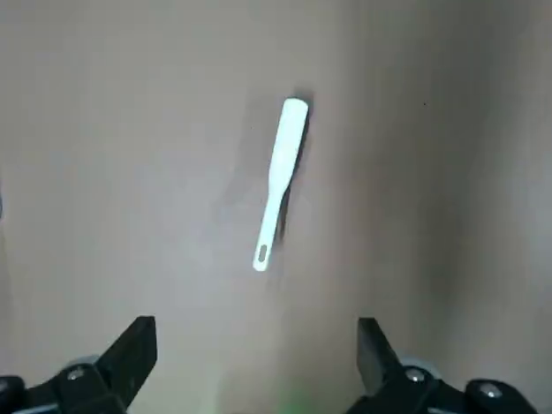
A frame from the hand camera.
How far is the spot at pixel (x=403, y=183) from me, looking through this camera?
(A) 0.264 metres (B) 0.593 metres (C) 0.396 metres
B
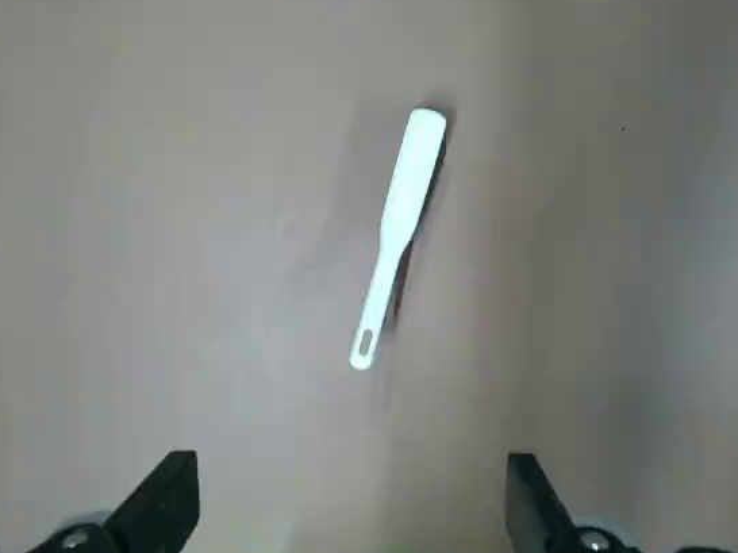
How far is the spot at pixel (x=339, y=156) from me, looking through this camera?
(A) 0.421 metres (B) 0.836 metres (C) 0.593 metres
C
